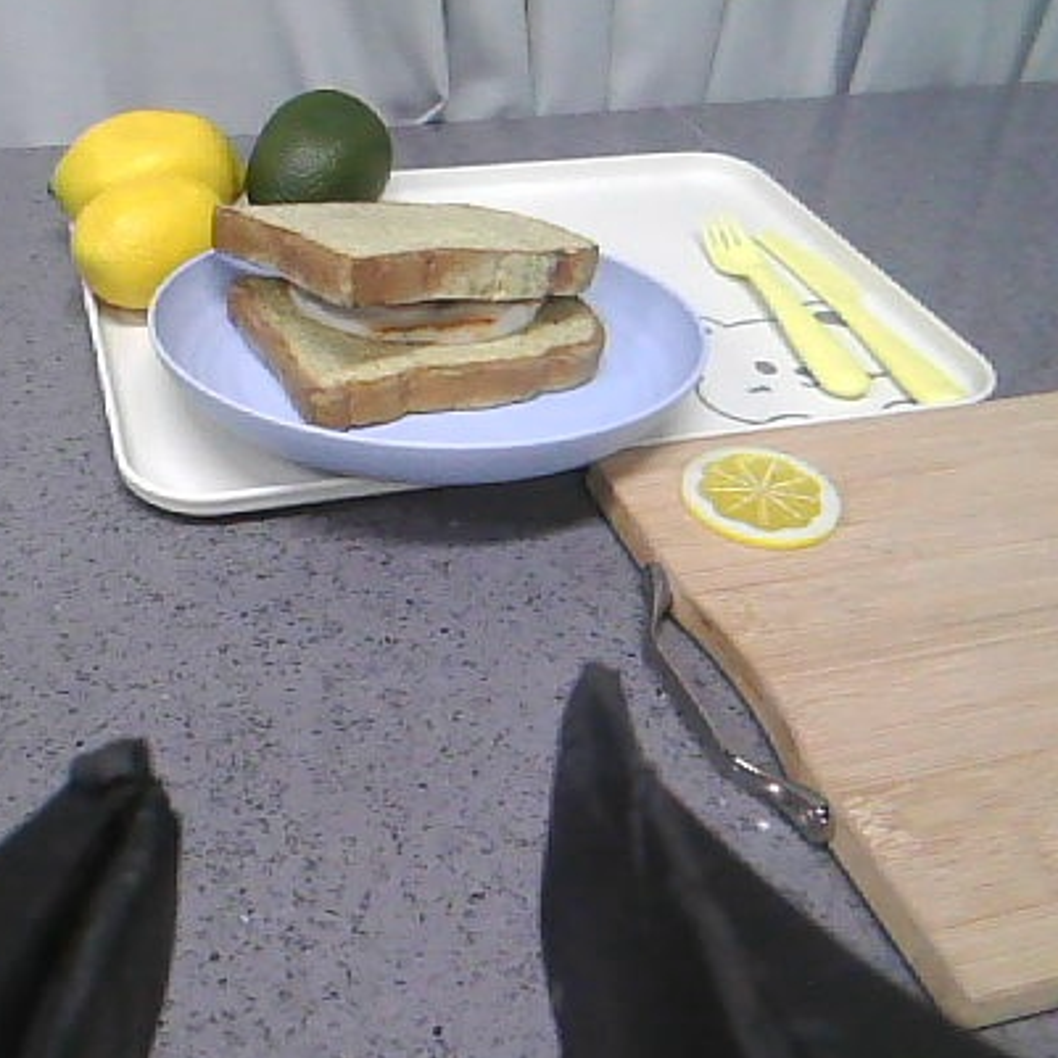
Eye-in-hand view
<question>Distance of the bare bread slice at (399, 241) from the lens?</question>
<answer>Approx. 48.7 centimeters.</answer>
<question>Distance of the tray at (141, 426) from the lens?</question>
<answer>Approx. 52.2 centimeters.</answer>
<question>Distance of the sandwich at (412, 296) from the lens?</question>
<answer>Approx. 47.9 centimeters.</answer>
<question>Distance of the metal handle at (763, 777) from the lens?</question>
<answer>Approx. 38.4 centimeters.</answer>
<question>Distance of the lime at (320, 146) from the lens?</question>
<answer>Approx. 61.4 centimeters.</answer>
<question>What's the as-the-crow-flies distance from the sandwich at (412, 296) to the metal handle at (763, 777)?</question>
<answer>Approx. 21.2 centimeters.</answer>
